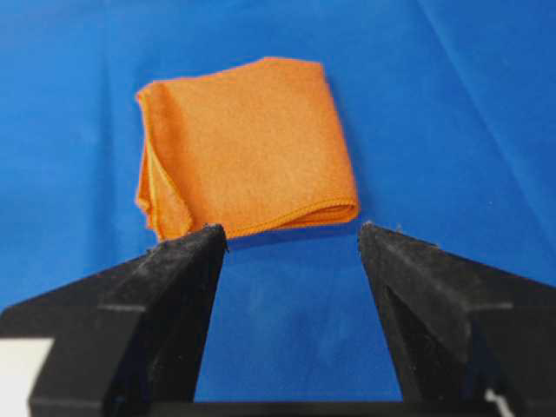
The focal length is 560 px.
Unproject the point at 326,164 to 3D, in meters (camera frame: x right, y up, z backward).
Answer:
(0.034, 0.035, -0.375)

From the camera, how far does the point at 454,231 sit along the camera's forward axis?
0.353m

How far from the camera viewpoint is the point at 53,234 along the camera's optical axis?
368mm

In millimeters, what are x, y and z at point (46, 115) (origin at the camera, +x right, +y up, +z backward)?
(-176, 78, -436)

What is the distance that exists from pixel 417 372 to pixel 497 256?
0.241 meters

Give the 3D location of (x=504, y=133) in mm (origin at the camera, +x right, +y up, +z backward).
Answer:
(162, 59, -398)

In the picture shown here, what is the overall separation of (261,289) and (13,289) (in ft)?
0.501

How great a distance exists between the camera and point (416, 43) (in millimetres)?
463

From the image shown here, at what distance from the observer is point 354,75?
0.444 m

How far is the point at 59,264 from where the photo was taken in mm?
355

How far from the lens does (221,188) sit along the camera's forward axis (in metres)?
0.373

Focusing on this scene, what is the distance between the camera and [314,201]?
0.354 m

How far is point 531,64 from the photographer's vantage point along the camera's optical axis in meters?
0.439

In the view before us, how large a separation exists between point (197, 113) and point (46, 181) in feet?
0.383

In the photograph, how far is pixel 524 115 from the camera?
0.407m

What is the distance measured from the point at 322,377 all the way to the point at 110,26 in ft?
1.196

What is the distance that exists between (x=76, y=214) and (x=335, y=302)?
18.3cm

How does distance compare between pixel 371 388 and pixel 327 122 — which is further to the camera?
pixel 327 122

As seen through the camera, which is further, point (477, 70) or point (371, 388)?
point (477, 70)

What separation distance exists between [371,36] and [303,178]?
0.568 ft

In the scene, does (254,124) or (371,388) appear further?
(254,124)
